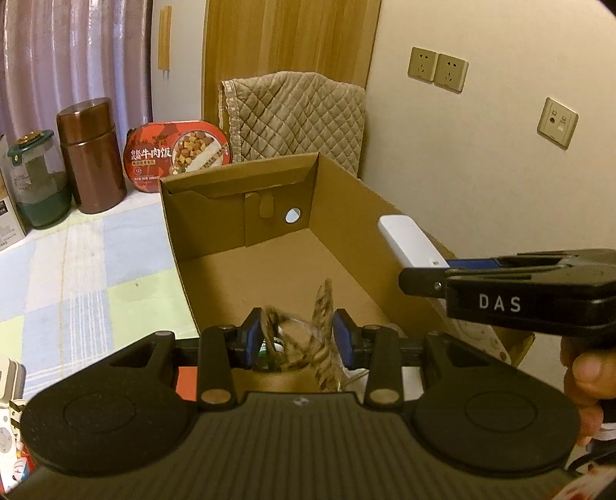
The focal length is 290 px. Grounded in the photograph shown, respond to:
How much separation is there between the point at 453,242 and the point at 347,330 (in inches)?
28.83

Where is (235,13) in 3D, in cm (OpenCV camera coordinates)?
(-13.6, -48.0, 44.0)

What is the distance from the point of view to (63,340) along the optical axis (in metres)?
0.241

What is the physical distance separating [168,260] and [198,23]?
20.00 inches

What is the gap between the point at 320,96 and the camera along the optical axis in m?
0.639

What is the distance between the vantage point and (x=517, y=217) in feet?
1.783

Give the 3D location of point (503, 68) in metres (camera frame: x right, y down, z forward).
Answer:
(0.457, -0.400, 0.435)

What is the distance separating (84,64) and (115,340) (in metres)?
1.223

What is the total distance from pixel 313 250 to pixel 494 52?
0.620 meters

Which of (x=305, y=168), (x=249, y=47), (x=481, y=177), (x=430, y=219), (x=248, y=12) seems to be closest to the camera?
(x=305, y=168)

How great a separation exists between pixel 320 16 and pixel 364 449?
78.3 centimetres

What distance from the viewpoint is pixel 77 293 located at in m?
0.295

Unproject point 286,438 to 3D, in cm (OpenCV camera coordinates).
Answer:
(-0.3, 3.8, 4.8)

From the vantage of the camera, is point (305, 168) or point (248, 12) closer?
point (305, 168)

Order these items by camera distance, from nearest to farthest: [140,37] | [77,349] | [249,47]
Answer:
[77,349] < [249,47] < [140,37]

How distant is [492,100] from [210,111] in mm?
646

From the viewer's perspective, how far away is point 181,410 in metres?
0.052

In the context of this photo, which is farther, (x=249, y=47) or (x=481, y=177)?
(x=481, y=177)

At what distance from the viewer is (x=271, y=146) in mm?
628

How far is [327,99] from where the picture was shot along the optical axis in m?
0.652

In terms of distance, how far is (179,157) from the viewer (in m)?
0.468

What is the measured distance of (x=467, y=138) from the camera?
59.0 centimetres

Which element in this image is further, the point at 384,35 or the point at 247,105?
the point at 384,35
